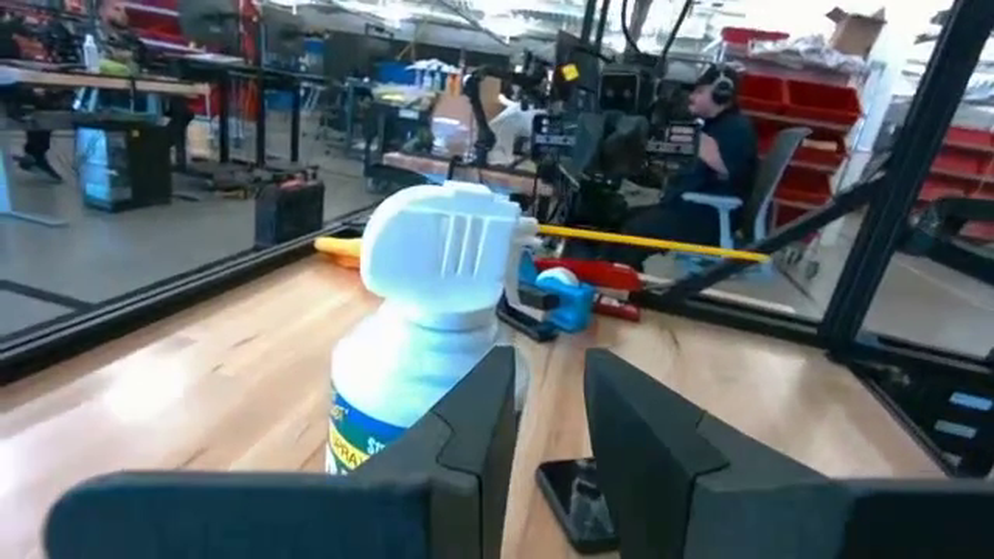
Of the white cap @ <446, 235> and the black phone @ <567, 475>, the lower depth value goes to the white cap.
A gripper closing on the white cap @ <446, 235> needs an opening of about 1.9 in.
